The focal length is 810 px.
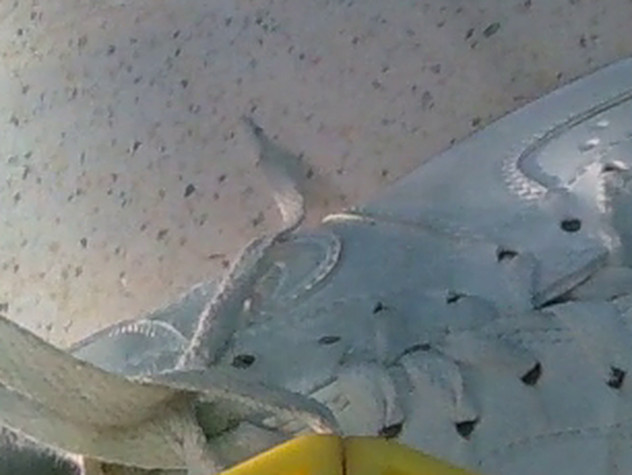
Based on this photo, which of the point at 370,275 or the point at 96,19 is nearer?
the point at 370,275

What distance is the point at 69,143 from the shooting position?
28.1 cm

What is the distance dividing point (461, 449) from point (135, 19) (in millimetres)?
213

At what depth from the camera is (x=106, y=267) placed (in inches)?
10.26

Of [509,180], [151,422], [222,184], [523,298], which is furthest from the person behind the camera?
[222,184]

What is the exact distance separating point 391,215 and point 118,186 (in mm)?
127

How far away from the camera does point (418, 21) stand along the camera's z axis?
0.802ft

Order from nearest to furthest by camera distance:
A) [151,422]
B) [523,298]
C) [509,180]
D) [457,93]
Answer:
[151,422], [523,298], [509,180], [457,93]

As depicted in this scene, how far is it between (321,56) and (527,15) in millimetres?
65

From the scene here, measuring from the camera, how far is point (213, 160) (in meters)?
0.257

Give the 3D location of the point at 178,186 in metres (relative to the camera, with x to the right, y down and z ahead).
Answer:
(-0.044, -0.016, 0.260)

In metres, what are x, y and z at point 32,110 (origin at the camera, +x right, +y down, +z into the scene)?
(-0.103, -0.046, 0.291)

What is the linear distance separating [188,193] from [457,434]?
0.501 feet

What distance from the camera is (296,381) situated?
0.127 metres

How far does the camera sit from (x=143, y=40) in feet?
0.925

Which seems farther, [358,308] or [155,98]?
[155,98]

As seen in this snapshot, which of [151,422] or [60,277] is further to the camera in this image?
[60,277]

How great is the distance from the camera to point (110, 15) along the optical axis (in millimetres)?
291

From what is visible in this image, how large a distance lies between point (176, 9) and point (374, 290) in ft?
0.561

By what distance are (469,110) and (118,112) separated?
121 mm

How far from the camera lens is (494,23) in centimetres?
23.5

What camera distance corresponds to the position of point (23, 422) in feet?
0.357

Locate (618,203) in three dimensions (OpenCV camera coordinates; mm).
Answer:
(55, -6, 145)
